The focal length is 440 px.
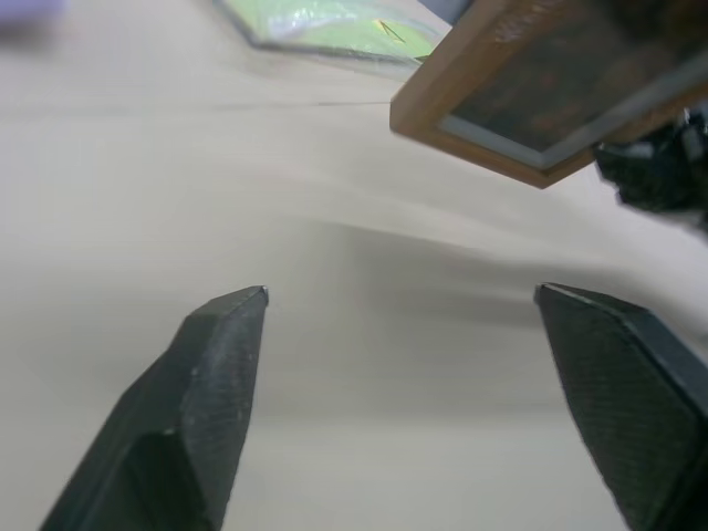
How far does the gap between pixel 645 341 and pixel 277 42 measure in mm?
355

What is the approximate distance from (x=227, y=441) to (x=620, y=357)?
6.5 centimetres

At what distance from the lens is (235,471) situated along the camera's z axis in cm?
7.4

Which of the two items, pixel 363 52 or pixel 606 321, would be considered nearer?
pixel 606 321

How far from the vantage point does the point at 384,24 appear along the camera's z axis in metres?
0.44

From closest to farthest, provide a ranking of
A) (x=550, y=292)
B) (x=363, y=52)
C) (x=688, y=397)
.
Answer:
(x=688, y=397), (x=550, y=292), (x=363, y=52)

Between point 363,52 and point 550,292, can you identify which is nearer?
point 550,292

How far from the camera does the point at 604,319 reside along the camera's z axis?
75mm

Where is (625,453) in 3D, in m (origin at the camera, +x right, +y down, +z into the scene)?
(0.044, 0.030, 0.069)

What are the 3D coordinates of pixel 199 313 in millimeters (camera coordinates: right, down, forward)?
(-27, 8, 76)

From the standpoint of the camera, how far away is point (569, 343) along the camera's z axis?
8.7 cm

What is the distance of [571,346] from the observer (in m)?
0.09

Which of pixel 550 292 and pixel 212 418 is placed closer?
pixel 212 418

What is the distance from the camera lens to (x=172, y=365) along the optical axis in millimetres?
65

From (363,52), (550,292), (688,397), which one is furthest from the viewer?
(363,52)

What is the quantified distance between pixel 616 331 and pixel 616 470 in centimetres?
2.3

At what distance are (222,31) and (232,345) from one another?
1.074 ft

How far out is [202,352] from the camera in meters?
0.07

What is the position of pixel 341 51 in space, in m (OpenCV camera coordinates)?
(-0.011, -0.188, 0.376)

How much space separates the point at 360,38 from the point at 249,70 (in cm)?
14.6

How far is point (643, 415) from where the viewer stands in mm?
65

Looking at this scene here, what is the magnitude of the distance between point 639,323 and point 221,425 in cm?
6.9

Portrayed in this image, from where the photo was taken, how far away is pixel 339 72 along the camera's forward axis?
1.160 ft
